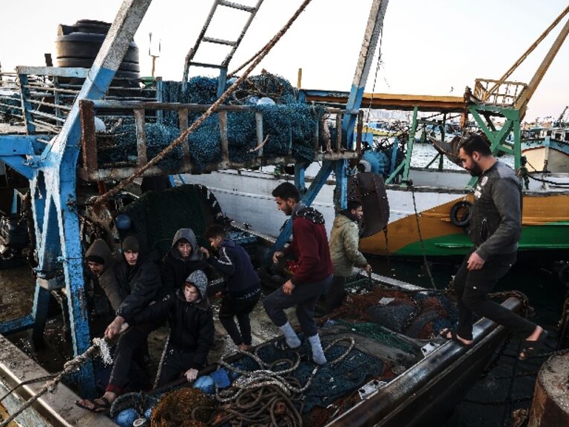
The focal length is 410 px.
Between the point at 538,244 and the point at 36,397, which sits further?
the point at 538,244

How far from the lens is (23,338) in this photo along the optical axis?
631cm

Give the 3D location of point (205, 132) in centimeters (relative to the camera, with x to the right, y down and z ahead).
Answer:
(-100, -104, 542)

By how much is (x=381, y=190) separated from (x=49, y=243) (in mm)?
5170

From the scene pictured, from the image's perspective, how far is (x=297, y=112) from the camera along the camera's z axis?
631cm

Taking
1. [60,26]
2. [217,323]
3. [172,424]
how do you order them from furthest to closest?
[60,26] > [217,323] > [172,424]

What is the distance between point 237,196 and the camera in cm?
1362

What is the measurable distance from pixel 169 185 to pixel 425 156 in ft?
150

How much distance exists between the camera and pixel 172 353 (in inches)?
178

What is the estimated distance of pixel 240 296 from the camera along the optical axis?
16.1 feet

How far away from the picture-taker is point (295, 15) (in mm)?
4489

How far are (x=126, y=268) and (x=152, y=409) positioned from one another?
1889mm

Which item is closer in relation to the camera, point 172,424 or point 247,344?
point 172,424

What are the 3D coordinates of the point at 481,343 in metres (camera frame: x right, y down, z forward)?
(2.53, 1.66, 5.03)

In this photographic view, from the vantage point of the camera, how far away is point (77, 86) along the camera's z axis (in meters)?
6.70

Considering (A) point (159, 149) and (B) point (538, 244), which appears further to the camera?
(B) point (538, 244)

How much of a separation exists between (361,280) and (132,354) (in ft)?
13.8

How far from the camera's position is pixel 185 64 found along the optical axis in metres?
6.79

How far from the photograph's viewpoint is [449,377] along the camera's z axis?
4.62 m

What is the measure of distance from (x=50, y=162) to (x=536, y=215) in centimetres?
1048

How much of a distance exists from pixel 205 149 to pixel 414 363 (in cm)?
356

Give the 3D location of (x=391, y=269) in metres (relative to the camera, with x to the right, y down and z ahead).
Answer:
(2.92, 1.53, 10.90)

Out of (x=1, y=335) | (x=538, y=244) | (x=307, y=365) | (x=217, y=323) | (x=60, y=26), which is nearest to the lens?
(x=307, y=365)
